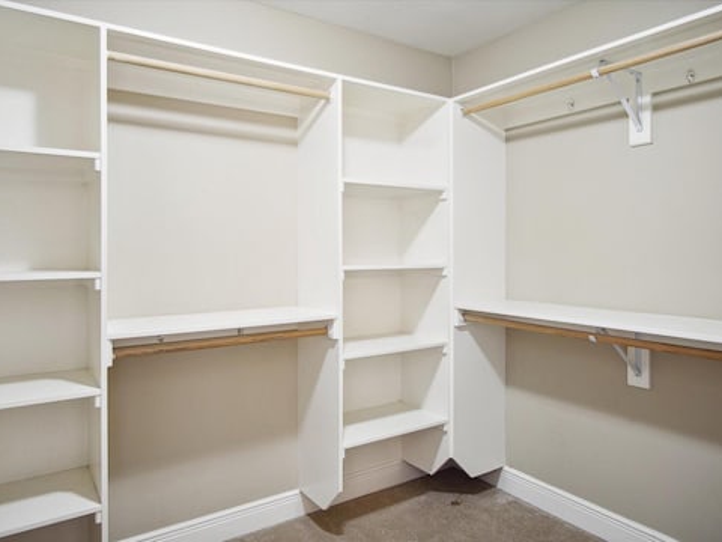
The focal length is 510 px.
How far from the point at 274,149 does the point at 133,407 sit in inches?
50.1

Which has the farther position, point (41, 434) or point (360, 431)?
point (360, 431)

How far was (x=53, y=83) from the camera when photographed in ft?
6.17

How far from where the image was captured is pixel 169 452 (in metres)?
2.16

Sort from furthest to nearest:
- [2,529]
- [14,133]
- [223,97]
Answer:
[223,97]
[14,133]
[2,529]

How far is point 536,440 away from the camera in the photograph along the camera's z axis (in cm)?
259

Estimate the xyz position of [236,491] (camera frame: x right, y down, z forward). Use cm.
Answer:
(-56, 100, 233)

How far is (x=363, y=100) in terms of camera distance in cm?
243

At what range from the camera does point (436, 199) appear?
2548mm

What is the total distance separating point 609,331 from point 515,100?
108 cm

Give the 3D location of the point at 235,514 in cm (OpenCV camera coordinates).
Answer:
(-56, 109, 229)

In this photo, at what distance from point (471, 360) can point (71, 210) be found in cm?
190

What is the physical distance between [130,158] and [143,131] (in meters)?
0.13

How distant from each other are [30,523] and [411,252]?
6.32 feet

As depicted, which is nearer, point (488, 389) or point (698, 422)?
point (698, 422)

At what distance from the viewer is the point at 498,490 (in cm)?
272

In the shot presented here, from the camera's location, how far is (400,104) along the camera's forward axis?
2.53 metres

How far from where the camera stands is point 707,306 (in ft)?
6.26

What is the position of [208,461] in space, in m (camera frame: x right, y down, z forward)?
(-0.67, 0.84, 2.25)

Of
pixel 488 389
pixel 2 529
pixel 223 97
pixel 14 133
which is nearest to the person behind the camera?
pixel 2 529

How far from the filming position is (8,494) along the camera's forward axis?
5.72 ft

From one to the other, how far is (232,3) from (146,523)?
2.25 meters

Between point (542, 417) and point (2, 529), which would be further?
point (542, 417)
